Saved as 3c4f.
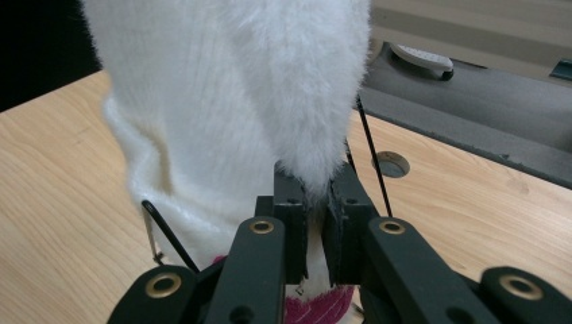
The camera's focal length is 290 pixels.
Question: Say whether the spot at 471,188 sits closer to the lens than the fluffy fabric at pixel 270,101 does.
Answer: no

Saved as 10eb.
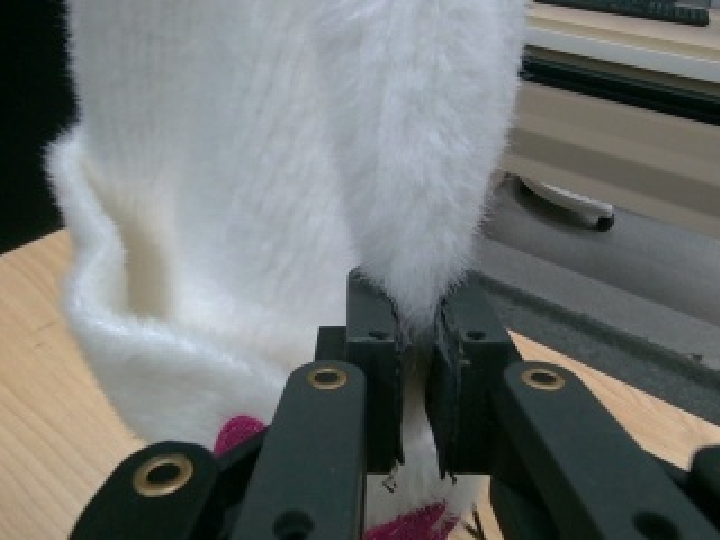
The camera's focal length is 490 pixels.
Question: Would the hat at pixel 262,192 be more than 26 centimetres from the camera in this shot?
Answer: no

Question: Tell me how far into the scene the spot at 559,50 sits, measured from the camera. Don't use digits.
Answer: one hundred eighteen centimetres

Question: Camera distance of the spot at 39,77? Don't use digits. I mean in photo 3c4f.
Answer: ninety-three centimetres

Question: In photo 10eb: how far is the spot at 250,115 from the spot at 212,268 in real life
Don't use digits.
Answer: six centimetres

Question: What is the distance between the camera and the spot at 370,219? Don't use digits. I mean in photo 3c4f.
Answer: eight centimetres

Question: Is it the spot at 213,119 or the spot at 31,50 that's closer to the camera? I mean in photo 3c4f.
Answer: the spot at 213,119

